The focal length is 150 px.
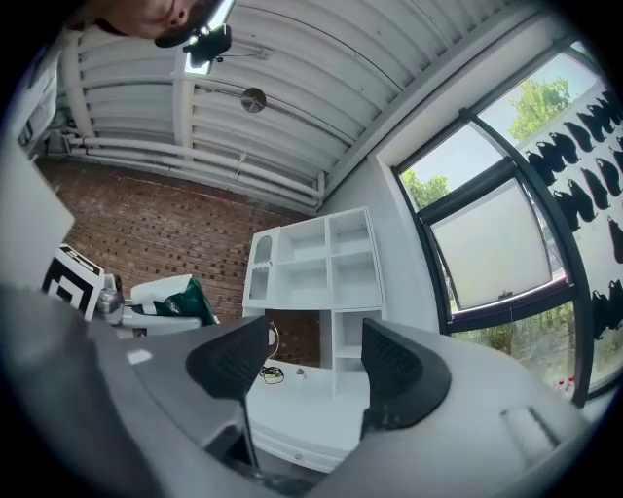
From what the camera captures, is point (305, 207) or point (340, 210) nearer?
point (340, 210)

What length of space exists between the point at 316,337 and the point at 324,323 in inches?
7.15

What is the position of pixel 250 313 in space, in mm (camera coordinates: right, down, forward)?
(-494, 536, 1052)

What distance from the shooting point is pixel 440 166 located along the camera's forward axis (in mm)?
961

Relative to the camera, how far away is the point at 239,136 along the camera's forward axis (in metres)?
1.337

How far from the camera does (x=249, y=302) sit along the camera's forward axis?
1.011 metres

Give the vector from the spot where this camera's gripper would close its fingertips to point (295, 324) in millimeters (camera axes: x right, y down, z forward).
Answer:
(-174, 752, 1291)

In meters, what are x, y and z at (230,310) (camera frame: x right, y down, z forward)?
(-0.749, 0.585, 1.162)

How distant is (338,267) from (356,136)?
1425 millimetres

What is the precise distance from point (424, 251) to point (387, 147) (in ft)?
3.294

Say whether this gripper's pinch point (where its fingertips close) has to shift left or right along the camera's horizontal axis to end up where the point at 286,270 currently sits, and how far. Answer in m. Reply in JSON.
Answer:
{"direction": "left", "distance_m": 0.206}

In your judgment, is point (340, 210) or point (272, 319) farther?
point (340, 210)

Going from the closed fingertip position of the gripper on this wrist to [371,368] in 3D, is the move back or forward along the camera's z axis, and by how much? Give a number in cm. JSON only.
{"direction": "back", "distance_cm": 3.6}

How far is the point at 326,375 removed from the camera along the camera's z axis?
0.788 m

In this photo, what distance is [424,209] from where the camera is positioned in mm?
992

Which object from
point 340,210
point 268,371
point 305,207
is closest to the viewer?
point 268,371

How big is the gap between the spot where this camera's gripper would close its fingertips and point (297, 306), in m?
0.856

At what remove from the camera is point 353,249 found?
110.7 cm

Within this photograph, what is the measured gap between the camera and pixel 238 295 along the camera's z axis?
1249 mm

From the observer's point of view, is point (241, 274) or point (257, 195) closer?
point (241, 274)

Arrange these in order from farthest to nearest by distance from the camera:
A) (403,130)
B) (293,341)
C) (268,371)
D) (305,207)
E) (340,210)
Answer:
(305,207)
(340,210)
(293,341)
(403,130)
(268,371)

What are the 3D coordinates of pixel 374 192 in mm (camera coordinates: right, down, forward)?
(539, -477, 1197)

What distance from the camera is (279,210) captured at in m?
1.854

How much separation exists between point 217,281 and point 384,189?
167.3cm

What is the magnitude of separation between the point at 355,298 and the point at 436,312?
1.836 ft

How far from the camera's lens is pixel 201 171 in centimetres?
125.9

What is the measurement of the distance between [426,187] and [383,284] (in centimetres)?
103.7
